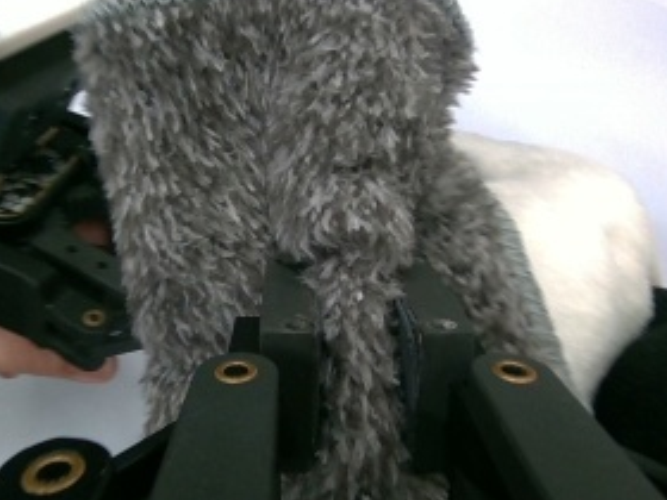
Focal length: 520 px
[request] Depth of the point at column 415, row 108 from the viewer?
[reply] 0.094 metres
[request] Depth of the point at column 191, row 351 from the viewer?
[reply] 0.097 metres
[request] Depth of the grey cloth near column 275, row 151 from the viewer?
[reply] 0.095 metres
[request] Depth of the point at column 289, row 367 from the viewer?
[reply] 0.076 metres
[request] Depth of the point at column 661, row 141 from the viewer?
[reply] 0.273 metres
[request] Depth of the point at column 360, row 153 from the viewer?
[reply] 0.091 metres
